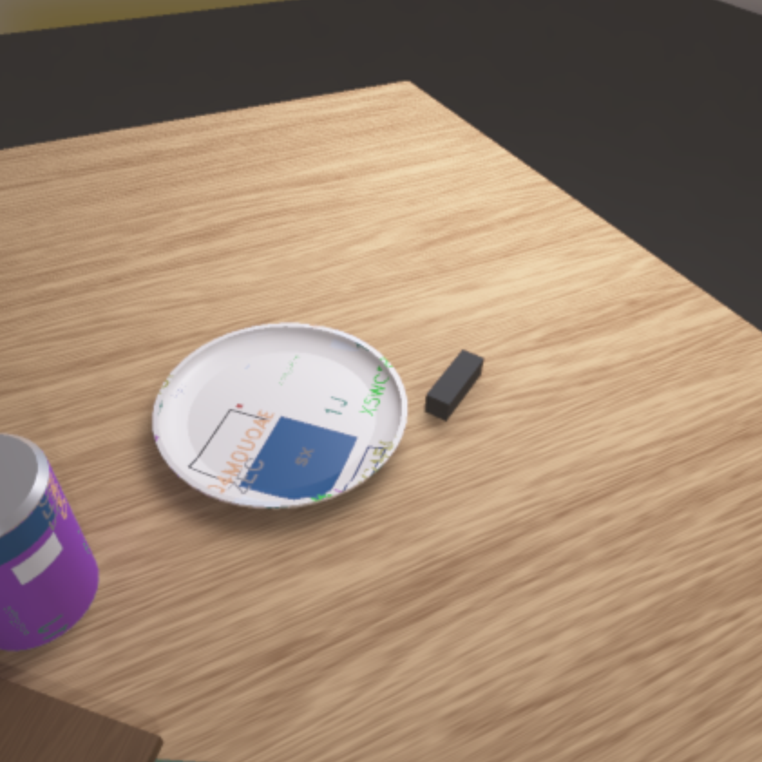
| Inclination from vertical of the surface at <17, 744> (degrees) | 90 |
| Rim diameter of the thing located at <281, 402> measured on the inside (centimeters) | 18 |
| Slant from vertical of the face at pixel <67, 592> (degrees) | 0 |
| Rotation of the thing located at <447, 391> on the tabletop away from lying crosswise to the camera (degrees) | 59 |
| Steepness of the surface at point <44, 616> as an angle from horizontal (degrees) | 90 |
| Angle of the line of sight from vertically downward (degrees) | 46 |
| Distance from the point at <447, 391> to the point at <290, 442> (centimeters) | 13 |
